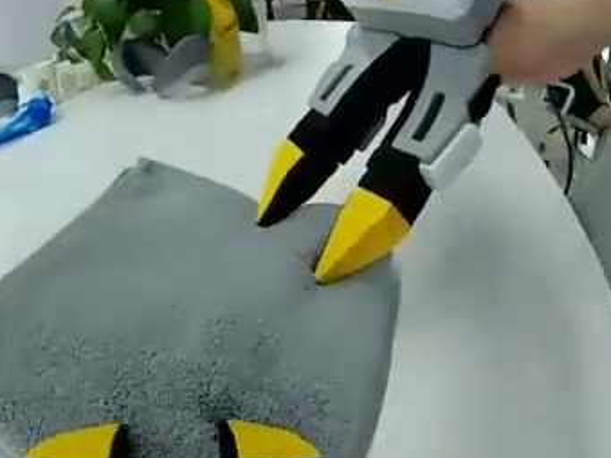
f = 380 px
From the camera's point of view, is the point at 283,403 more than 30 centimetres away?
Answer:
no
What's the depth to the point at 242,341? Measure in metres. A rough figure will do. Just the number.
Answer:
0.14
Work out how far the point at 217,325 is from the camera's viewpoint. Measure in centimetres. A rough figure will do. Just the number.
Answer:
14
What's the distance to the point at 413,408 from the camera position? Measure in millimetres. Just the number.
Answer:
143
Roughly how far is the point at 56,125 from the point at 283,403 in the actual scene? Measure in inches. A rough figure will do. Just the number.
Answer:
20
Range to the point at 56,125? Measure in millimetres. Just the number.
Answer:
438
